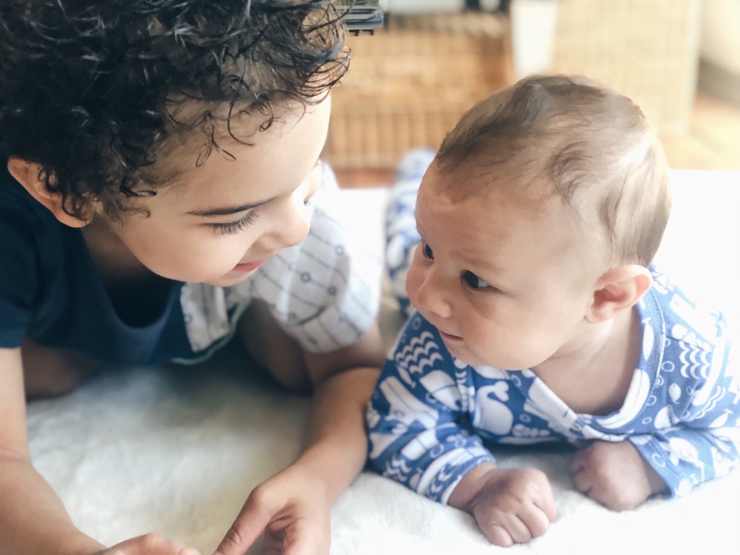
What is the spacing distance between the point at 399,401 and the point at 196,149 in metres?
0.31

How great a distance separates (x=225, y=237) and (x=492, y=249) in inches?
7.5

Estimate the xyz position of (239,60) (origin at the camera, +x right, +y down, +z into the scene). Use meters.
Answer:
(-0.08, -0.14, 0.44)

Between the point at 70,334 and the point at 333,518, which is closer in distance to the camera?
the point at 333,518

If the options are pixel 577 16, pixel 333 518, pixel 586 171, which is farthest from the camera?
pixel 577 16

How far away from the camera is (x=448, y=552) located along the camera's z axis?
57cm

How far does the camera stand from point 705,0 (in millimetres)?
1799

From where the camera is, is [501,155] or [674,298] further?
[674,298]

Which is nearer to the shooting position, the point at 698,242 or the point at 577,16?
the point at 698,242

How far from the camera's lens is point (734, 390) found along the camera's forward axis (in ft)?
1.94

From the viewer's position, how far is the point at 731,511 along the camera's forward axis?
591mm

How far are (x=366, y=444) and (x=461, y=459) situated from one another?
94 mm

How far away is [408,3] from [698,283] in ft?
4.05

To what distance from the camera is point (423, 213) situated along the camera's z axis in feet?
1.74

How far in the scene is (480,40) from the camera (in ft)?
5.44

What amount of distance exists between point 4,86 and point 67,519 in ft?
1.08

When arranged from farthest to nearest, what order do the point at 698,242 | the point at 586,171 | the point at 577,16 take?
the point at 577,16, the point at 698,242, the point at 586,171

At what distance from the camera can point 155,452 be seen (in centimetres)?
70

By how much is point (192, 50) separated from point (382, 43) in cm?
131

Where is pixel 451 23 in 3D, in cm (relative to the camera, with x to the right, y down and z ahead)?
(19, -60, 169)

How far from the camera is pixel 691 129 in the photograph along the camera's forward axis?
1.73 meters

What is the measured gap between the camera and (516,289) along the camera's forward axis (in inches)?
20.1

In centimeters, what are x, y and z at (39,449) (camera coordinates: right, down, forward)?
(-33, 17, 70)
